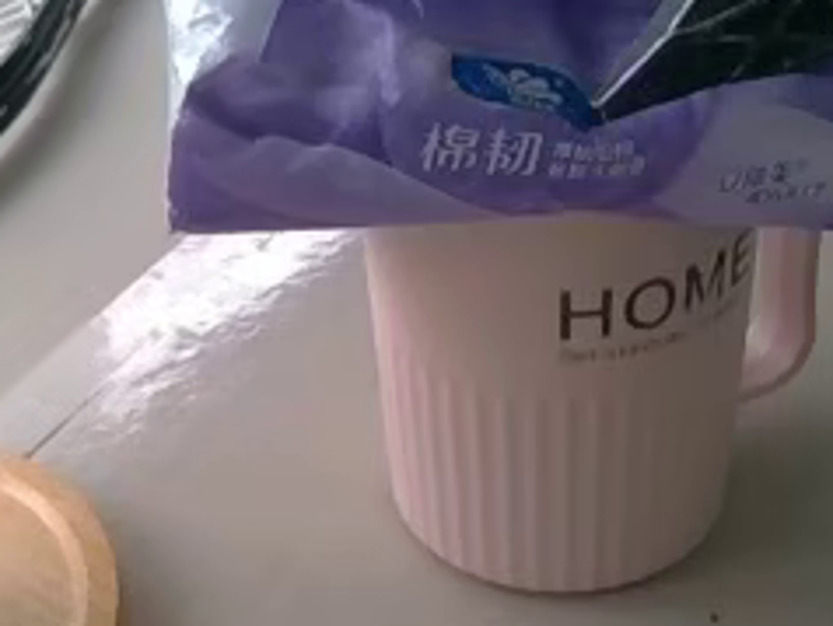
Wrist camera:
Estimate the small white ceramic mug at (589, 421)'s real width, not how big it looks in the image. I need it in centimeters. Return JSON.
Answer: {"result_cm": 6.9}
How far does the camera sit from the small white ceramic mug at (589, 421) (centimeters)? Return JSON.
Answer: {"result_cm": 25.2}
